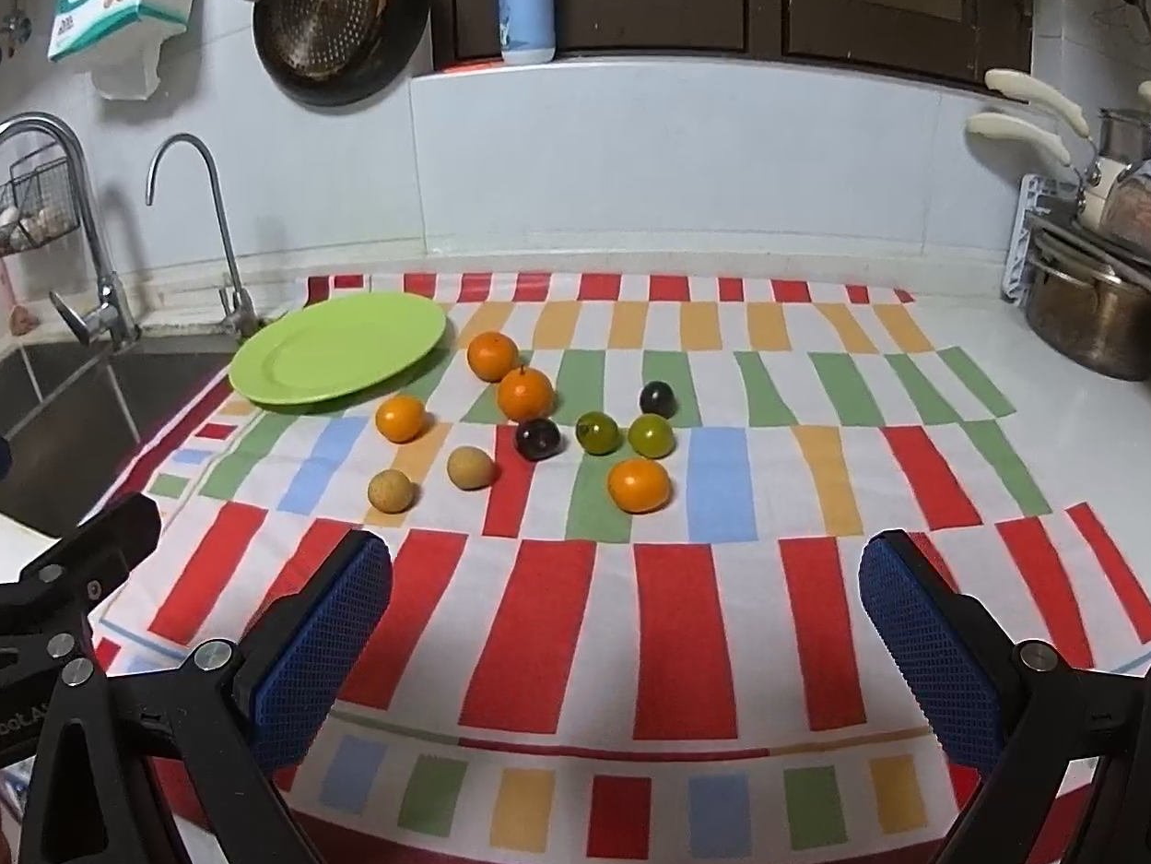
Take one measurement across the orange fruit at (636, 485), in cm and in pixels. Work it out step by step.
True span: about 3.5 cm
Endpoints: (607, 485), (670, 485)
Span in pixels = 670 - 607 = 63 px
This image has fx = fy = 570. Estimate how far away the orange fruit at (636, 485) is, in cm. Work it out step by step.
Depth = focal length * true span / span in pixels = 570 * 3.5 / 63 = 31.7 cm
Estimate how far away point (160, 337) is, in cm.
58.8
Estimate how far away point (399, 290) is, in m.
0.612
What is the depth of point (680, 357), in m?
0.484
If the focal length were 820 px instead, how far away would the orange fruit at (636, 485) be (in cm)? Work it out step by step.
Depth = focal length * true span / span in pixels = 820 * 3.5 / 63 = 45.6 cm
